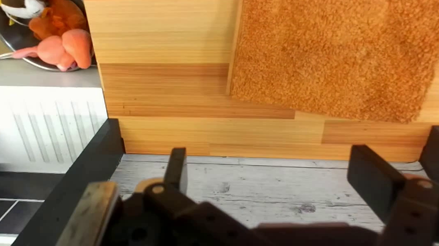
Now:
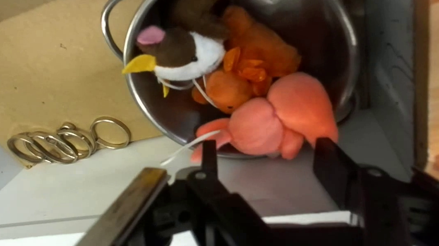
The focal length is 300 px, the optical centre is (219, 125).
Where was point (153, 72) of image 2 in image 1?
[0, 6]
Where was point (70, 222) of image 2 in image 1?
out of view
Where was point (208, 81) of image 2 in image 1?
[32, 20]
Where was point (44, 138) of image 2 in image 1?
out of view
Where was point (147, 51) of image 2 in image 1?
out of view
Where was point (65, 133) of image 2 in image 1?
out of view
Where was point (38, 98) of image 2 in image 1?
out of view
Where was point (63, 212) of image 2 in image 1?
out of view
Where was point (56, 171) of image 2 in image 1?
out of view
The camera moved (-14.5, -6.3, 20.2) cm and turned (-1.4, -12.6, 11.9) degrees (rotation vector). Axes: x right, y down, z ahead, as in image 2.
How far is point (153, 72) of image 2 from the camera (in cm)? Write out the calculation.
Match in image 1: (0, 6)
Lens distortion: small
Without the rotation = (0, 6) rotated by (1.4, 12.6, -11.9) degrees = (70, 49)
Disparity in x = 70 - 153 = -83 px
Pixels from centre = 70 - 219 = -149 px
Depth = (focal length * move right - pixels from centre * move ahead) / disparity = (300 * (-14.5) - (-149) * 20.2) / (-83) = (-4350 - (-3009.8)) / (-83) = -1340.2 / (-83) = 16.1 cm
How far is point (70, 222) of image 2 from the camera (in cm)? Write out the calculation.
Match in image 1: out of view, so can't triangulate
Depth by eye ≈ 20.1 cm
